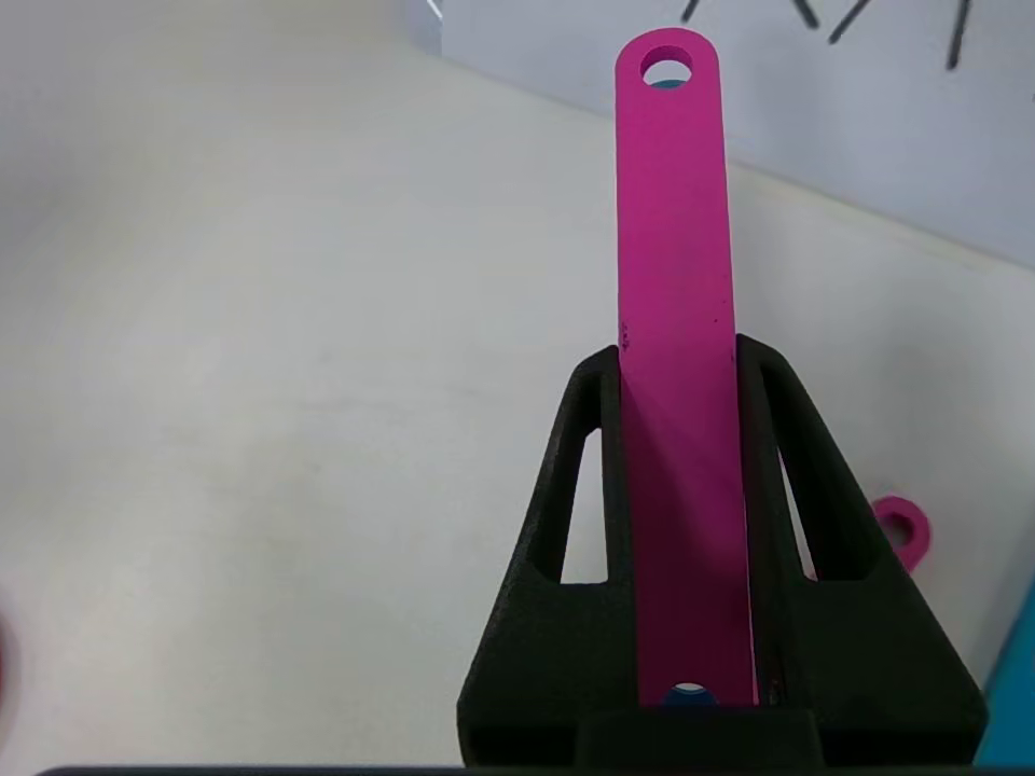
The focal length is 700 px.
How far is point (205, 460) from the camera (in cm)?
21.4
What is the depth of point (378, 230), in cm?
23.3
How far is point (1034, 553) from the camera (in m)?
0.177
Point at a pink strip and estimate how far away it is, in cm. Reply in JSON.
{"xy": [672, 269], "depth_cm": 12.6}
